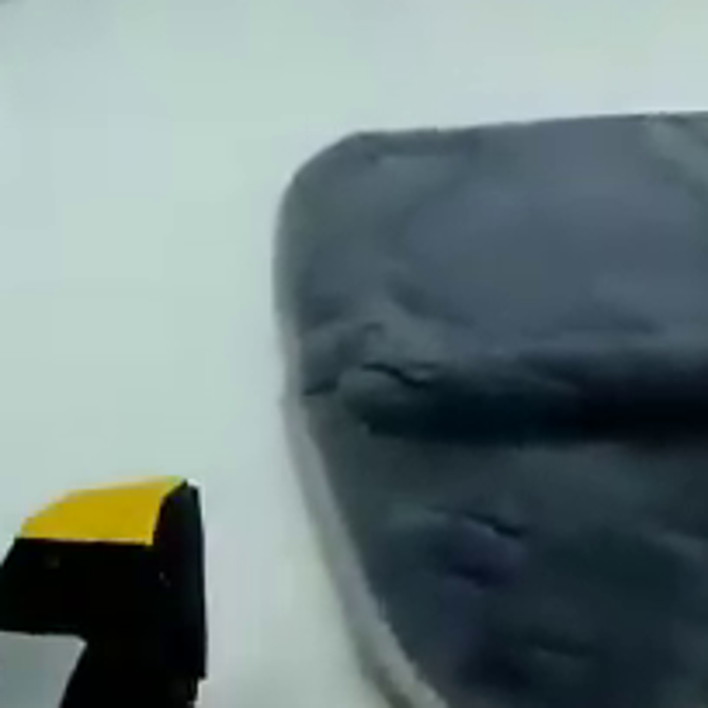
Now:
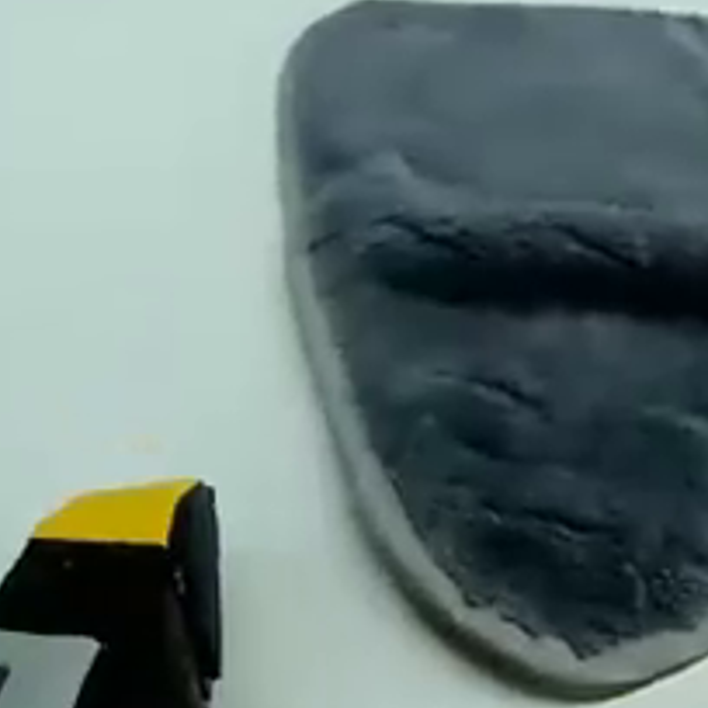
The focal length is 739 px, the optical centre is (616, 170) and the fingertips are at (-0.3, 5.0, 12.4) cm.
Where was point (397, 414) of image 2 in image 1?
[390, 552]
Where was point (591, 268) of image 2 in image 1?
[566, 403]
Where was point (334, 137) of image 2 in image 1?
[325, 287]
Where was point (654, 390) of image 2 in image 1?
[635, 511]
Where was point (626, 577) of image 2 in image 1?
[607, 692]
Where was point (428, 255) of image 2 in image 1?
[412, 399]
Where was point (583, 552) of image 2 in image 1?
[564, 671]
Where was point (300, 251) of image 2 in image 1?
[296, 401]
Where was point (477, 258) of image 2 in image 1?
[456, 400]
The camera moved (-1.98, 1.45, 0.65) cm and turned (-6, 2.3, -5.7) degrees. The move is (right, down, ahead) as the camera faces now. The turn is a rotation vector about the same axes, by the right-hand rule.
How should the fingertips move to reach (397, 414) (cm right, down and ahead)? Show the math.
Same point in image 1: (390, 552)
Lens distortion: too large to triangulate
Depth by eye ≈ 15.1 cm
Right of the camera ≈ -4.8 cm
Down from the camera ≈ 5.4 cm
From the fingertips = (right, down, depth) - fingertips = (-4.8, 5.4, 15.1) - (-0.3, 5.0, 12.4) = (-4.5, 0.4, 2.7) cm
Between the fingers? no
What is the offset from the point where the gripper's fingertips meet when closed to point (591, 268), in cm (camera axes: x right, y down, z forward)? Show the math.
Same point in image 1: (566, 403)
Lens distortion: small
Without the rotation = (566, 403) rotated by (6, -2.3, 5.7) degrees = (519, 314)
Shift in x = 519 - 591 = -72 px
Pixels from centre = 519 - 616 = -97 px
Depth = (focal length × move right - pixels from centre × move ahead) / shift = (739 × (-1.98) - (-97) × 0.65) / (-72) = (-1463.22 - (-63.05)) / (-72) = -1400.17 / (-72) = 19.4 cm
Right of the camera = (x - centre x) × depth / focal length = (591 - 616) × 19.4 / 739 = -0.7 cm
Down from the camera = (y - centre y) × depth / focal length = (268 - 170) × 19.4 / 739 = 2.6 cm
From the fingertips = (right, down, depth) - fingertips = (-0.7, 2.6, 19.4) - (-0.3, 5.0, 12.4) = (-0.4, -2.4, 7.0) cm
Between the fingers? no
